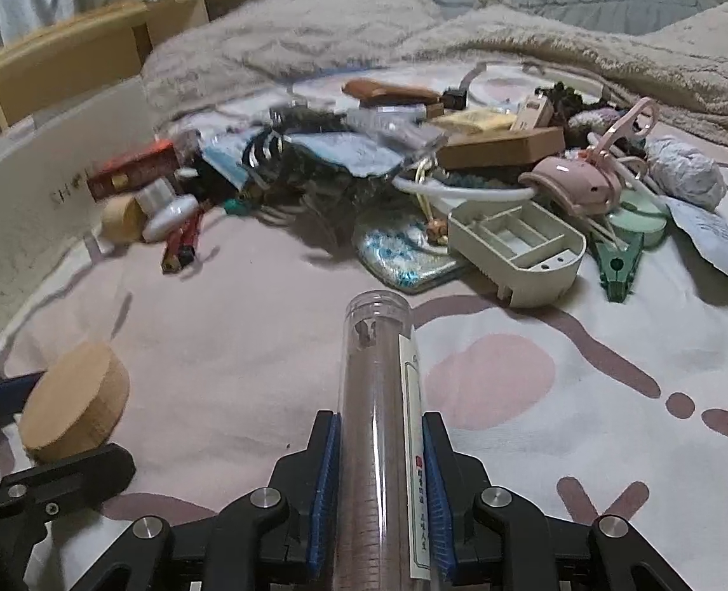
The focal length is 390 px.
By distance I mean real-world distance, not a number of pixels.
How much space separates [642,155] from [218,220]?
313 mm

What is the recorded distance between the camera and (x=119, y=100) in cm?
29.6

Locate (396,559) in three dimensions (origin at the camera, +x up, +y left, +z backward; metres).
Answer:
(-0.060, -0.007, -0.075)

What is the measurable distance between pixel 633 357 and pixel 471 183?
5.35 inches

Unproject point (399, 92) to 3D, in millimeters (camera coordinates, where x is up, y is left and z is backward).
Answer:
(195, -32, -339)

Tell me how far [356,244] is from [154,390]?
120 millimetres

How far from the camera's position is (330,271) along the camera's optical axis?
194 millimetres

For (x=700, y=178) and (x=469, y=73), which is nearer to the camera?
(x=700, y=178)

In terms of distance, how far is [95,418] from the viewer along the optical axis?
127mm

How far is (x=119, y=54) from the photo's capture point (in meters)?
0.859

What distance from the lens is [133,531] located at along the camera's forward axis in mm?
60

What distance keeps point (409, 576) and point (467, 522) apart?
0.021m

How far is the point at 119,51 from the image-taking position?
85.5 cm

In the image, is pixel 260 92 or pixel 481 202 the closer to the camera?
pixel 481 202

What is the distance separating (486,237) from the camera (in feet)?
0.560

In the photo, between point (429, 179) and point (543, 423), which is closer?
point (543, 423)

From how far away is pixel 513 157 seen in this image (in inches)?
7.45

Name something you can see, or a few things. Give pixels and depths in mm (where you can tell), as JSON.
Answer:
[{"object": "wooden shelf", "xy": [78, 53]}, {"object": "cream tray", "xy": [516, 250], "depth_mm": 163}, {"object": "rumpled beige blanket", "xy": [567, 47], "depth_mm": 378}, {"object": "clear plastic tube", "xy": [380, 447]}]
